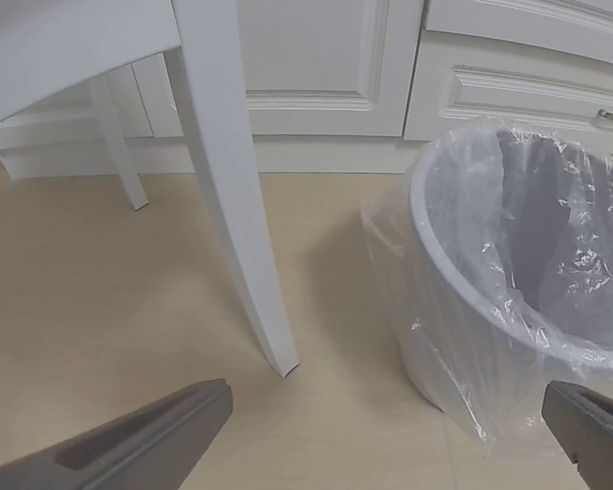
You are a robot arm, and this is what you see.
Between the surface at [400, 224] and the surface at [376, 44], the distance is 30.6cm.
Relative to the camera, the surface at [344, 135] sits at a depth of 52.9cm.
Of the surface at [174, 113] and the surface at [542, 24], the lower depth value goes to the surface at [542, 24].
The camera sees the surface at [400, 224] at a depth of 22.7cm.
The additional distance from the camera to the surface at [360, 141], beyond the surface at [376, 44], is 13.4cm.
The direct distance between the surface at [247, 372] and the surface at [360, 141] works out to 37.6cm.
